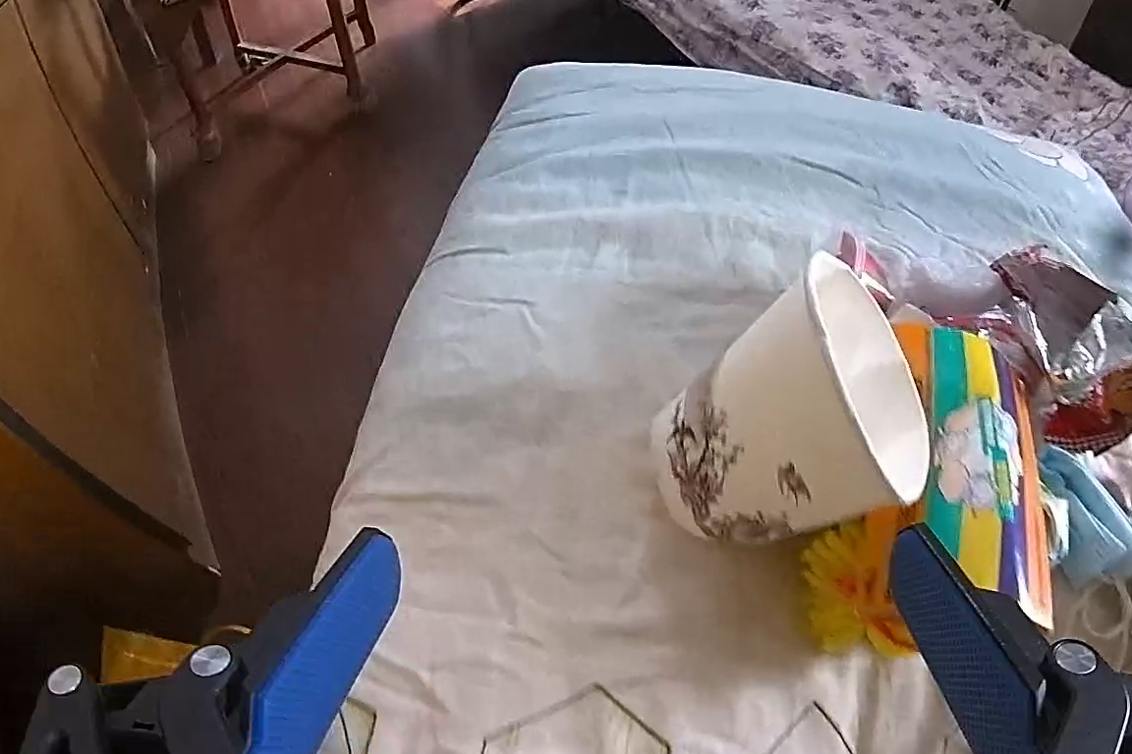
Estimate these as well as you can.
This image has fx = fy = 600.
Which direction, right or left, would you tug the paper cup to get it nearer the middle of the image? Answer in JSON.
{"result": "left"}

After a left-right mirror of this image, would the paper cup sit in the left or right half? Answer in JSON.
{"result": "left"}

